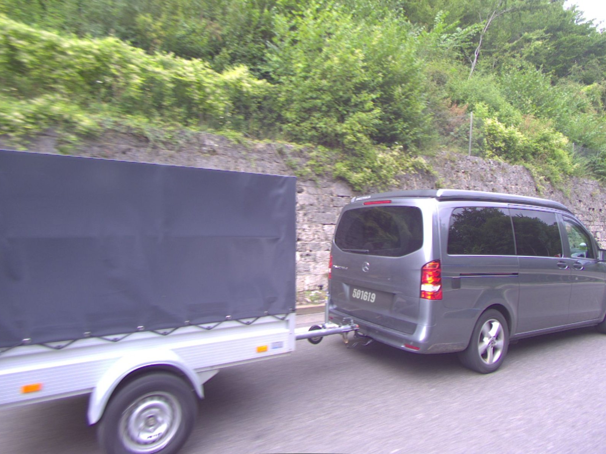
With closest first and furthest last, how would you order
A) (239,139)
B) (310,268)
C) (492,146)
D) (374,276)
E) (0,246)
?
(0,246) < (310,268) < (374,276) < (239,139) < (492,146)

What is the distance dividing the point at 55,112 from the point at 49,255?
5.11m

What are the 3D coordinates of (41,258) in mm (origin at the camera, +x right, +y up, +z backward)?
(-1488, -172, -2140)

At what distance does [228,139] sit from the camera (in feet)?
25.3

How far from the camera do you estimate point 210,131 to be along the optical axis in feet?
24.9

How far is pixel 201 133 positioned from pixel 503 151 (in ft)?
38.0

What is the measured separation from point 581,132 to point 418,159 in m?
12.3

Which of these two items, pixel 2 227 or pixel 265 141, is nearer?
pixel 2 227

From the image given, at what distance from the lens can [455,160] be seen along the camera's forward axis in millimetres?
11587

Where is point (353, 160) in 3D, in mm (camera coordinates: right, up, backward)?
(1255, 1576, -9250)

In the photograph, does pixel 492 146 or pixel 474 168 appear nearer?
pixel 474 168

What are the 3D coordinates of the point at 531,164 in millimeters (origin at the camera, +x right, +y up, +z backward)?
(8737, 2292, -14142)

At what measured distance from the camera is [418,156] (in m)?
10.3

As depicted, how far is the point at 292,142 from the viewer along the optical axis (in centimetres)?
860

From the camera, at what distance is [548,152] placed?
49.8 ft

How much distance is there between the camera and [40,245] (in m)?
2.12

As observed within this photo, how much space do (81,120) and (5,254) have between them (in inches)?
192

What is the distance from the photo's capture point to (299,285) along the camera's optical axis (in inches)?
116

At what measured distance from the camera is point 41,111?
6.08 m

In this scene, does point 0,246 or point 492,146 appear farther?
point 492,146

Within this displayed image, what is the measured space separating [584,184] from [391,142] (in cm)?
1163

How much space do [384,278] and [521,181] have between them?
12.5 metres

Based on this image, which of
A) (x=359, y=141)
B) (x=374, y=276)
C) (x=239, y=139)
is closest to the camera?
(x=374, y=276)
